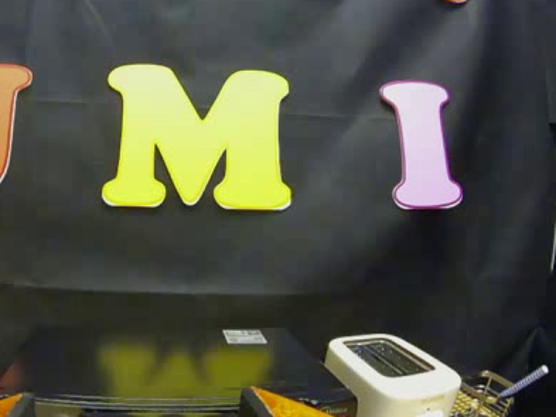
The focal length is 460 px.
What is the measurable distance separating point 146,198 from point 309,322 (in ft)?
1.275

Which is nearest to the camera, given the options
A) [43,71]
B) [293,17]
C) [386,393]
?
[386,393]

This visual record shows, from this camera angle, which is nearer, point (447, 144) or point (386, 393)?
point (386, 393)

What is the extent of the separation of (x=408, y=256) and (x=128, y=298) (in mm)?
535

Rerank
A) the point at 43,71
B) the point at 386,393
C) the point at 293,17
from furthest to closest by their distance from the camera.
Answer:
the point at 293,17 → the point at 43,71 → the point at 386,393

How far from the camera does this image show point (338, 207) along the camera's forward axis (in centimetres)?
82.5

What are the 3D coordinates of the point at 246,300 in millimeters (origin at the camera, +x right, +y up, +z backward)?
(-49, -180, -771)

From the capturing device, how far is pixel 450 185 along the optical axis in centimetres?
89.5

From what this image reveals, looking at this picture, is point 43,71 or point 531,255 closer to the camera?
point 43,71

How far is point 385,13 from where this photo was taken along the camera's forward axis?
2.858ft

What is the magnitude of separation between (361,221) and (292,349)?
0.411m

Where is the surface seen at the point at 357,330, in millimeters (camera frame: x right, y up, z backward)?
(164, -261, -845)

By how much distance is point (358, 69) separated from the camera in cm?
86.9

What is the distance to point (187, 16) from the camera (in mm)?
767

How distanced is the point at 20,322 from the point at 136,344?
353 millimetres

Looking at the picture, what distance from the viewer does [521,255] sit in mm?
895

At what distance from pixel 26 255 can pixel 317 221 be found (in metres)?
0.511

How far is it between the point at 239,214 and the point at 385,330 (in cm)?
40.0

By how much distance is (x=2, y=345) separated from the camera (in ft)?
2.120

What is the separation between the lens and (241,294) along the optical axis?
76.8 cm

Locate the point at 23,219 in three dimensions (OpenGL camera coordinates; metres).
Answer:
(-0.416, -0.023, -0.660)

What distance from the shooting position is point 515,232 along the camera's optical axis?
90.5 centimetres
